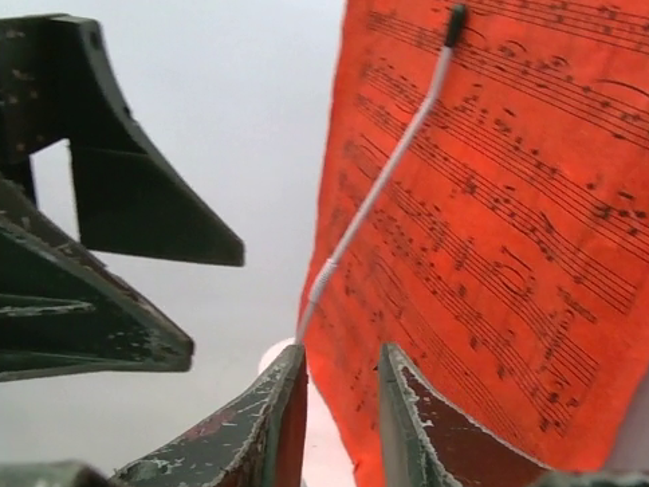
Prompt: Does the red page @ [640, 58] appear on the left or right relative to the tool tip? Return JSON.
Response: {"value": "right"}

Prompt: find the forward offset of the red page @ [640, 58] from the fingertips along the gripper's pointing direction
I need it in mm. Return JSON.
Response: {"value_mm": 38}

